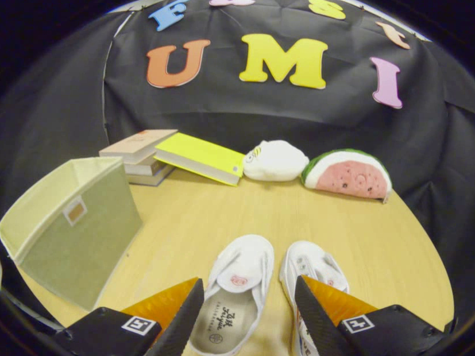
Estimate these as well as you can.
**Question:** If the watermelon-slice plush were pushed sideways toward the image's middle, would it go left or right?
**Answer:** left

**Question:** If you stood facing the lens, would the yellow-green book be on your right compared to the white plush toy?
**Answer:** yes

